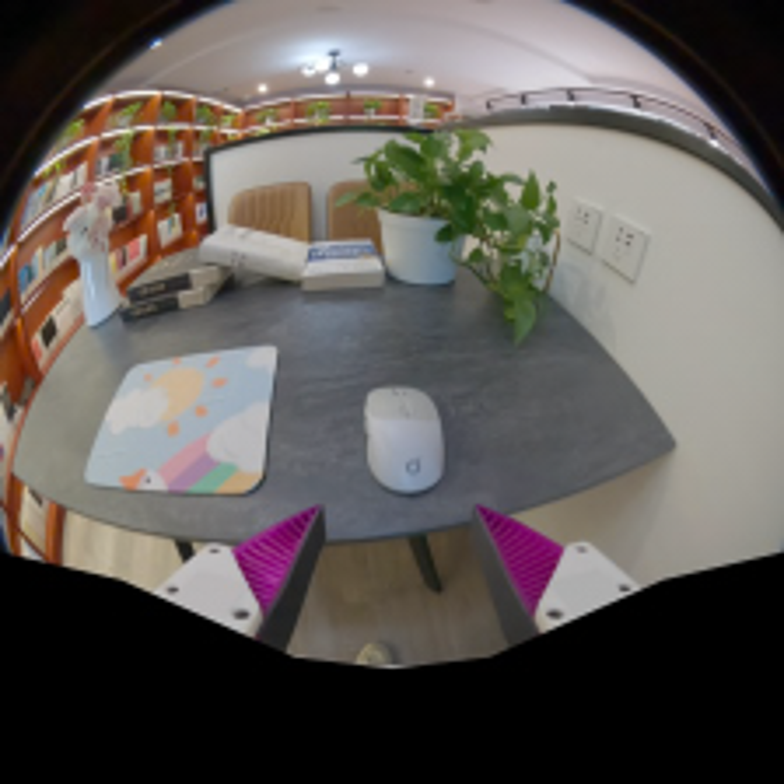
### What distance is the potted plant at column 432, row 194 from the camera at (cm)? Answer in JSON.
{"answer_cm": 37.3}

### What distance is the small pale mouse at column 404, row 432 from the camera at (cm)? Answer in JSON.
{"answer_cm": 23.4}

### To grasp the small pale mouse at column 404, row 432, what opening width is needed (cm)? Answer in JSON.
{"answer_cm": 5.8}

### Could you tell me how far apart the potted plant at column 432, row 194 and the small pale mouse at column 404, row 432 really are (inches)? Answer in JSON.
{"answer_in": 13.7}

